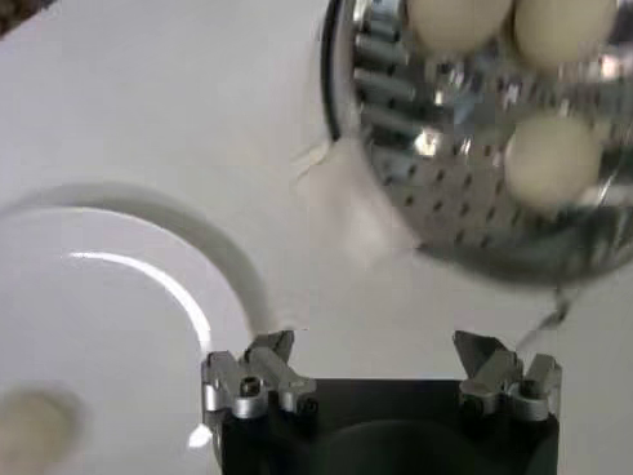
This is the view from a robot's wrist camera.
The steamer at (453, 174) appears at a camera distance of 332 millimetres.
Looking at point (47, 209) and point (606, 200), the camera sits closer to point (606, 200).
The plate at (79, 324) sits 437 millimetres from the camera.
